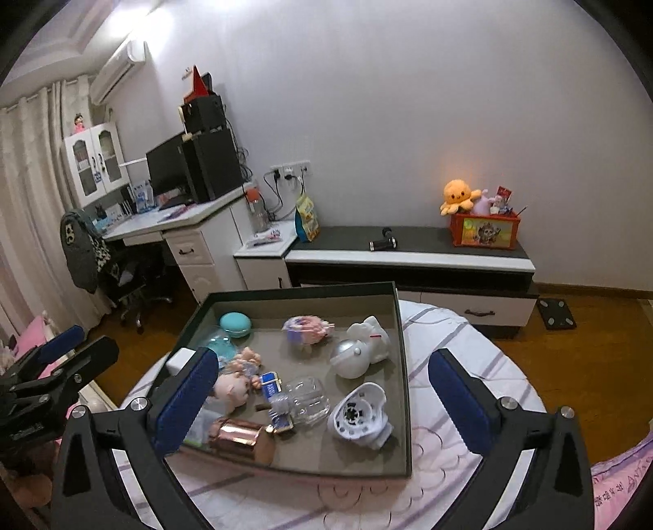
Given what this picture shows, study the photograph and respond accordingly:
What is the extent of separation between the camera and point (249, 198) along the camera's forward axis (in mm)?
1316

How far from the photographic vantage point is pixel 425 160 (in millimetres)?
1038

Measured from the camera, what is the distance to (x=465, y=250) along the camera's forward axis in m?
0.977

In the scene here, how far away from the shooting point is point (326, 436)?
0.212 m

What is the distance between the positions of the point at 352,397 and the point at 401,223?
121.2 cm

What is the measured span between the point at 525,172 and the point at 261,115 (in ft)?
4.657

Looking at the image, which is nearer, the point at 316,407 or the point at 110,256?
the point at 316,407

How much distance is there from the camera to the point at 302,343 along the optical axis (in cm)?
30.8

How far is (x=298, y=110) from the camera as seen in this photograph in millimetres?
1072

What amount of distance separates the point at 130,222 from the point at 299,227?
1.397 m

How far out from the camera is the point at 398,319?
10.60 inches

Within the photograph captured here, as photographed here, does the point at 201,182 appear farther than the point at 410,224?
No

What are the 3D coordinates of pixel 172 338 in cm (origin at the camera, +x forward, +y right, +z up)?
(142.0, -97.9, -38.2)

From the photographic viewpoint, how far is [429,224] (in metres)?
1.216

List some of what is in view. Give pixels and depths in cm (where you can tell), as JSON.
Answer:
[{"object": "low black-and-white TV cabinet", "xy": [408, 255], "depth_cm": 102.1}, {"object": "clear case", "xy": [308, 396]}, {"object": "shallow dark box", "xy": [402, 367], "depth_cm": 21.6}, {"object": "copper cylinder", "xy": [239, 435], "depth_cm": 18.1}, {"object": "blue lighter", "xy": [272, 385], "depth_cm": 25.5}, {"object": "monitor", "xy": [167, 163], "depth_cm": 130.7}]

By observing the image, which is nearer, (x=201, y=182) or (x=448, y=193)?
(x=448, y=193)

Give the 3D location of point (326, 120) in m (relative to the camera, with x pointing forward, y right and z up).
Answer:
(1.070, 0.027, 0.793)

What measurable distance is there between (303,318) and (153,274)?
5.802 ft
